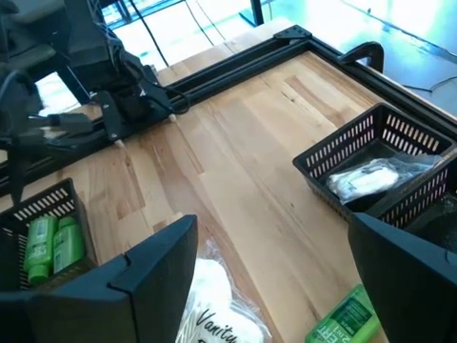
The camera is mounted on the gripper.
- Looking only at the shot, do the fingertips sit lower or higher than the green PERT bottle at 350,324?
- higher
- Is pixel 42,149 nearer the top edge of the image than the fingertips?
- yes
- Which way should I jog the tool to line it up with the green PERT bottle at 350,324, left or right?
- right
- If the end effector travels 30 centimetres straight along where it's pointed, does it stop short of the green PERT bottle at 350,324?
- no
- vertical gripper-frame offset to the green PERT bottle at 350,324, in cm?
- down by 17.1 centimetres
